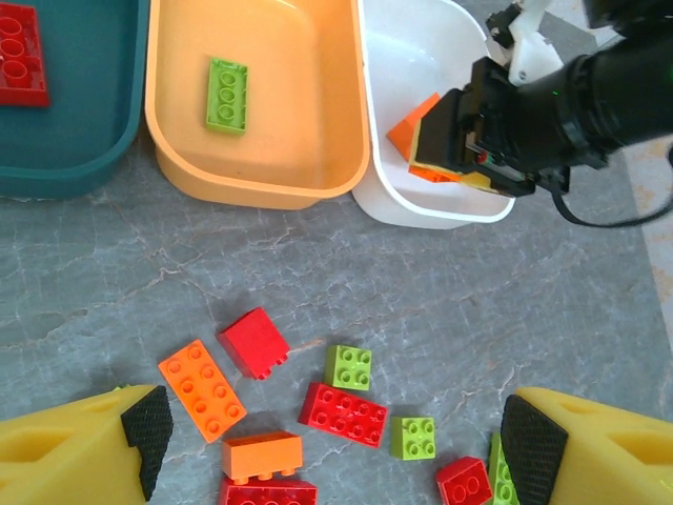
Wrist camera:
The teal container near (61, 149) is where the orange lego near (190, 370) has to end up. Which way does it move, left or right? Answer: Left
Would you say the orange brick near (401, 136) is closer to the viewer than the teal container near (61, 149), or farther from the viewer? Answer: Farther
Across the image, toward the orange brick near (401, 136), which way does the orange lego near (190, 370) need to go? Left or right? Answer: Right
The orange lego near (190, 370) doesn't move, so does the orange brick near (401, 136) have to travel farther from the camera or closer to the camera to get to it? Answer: Closer
